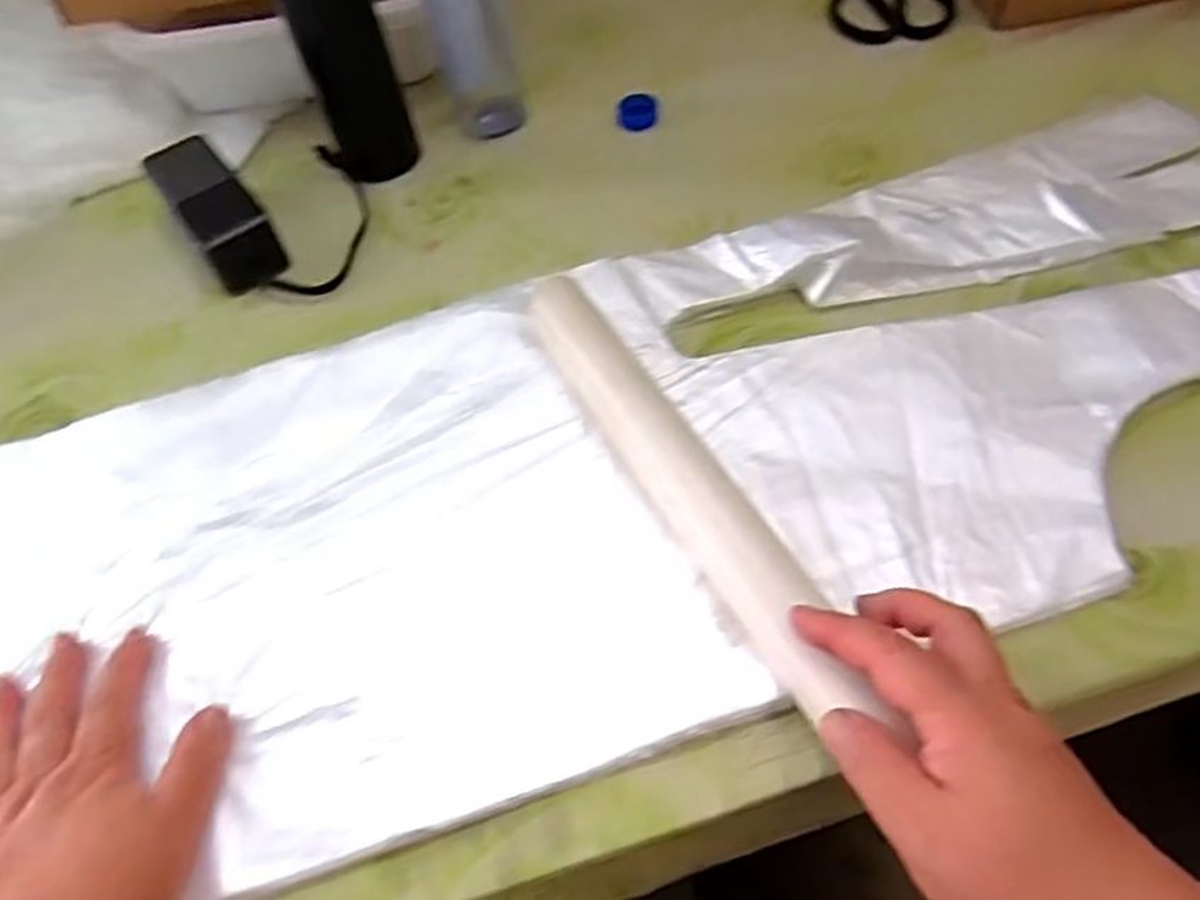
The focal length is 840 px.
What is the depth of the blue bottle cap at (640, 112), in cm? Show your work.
Edges: (615, 112), (659, 112)
Physical size ≈ 3.4 cm
Apparent size = 659 - 615 = 44 px
Depth = focal length × physical size / apparent size = 840 × 3.4 / 44 = 64.9 cm
